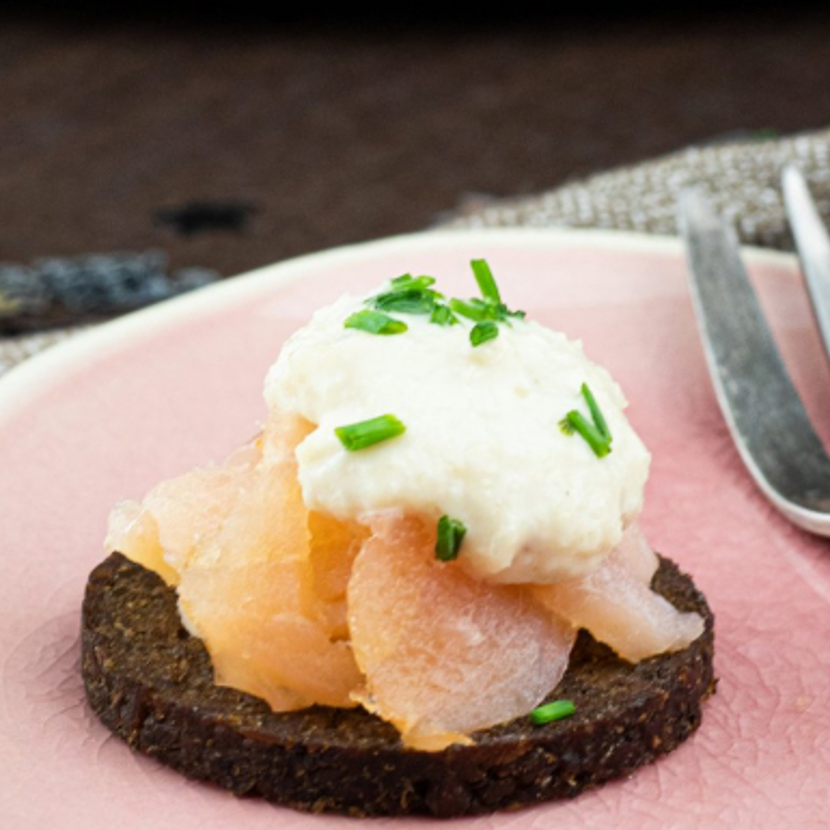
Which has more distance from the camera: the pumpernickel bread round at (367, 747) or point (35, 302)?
point (35, 302)

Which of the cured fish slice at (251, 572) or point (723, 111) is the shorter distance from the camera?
cured fish slice at (251, 572)

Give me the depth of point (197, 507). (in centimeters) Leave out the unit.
30.5

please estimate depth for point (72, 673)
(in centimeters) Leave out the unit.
30.5

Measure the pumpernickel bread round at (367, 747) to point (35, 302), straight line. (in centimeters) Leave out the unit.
9.6

